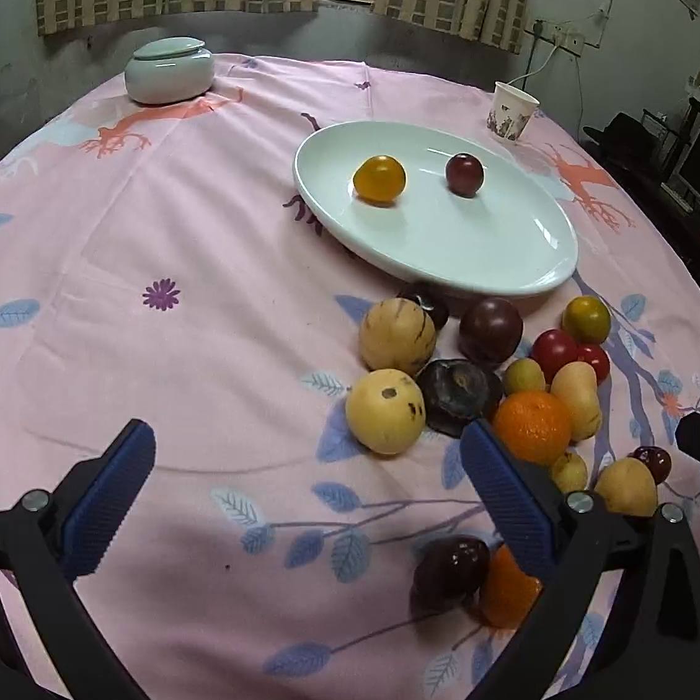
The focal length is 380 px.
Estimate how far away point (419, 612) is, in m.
0.12
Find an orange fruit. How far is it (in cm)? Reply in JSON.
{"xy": [531, 421], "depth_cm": 15.7}
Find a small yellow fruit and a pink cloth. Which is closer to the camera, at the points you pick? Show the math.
Small yellow fruit: pixel (384, 407), depth ≈ 15.9 cm
Pink cloth: pixel (139, 261), depth ≈ 24.7 cm
Depths: 15.9 < 24.7
Closer: small yellow fruit
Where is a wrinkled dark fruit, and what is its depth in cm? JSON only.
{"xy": [459, 390], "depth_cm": 17.8}
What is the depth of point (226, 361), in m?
0.20
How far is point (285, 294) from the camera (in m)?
0.24
